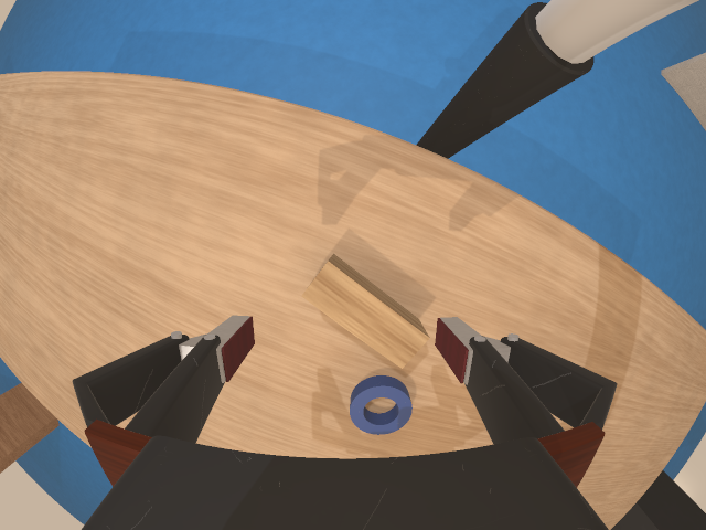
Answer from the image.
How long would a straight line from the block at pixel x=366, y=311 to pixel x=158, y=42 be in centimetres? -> 161.4 centimetres
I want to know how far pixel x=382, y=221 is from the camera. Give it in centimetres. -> 24.0 centimetres
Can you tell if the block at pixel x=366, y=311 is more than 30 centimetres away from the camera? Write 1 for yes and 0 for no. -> 0
